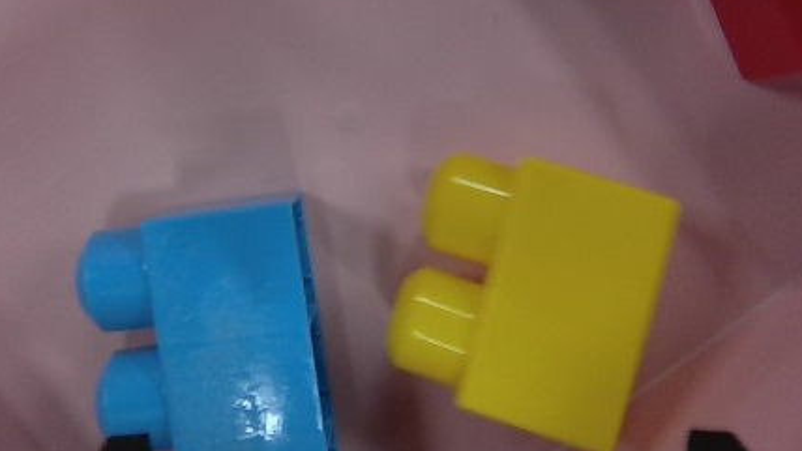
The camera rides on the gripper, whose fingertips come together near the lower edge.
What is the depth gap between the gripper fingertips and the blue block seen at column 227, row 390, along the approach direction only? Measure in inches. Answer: 1.9 inches
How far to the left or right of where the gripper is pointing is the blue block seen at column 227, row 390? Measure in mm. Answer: 44 millimeters to the left
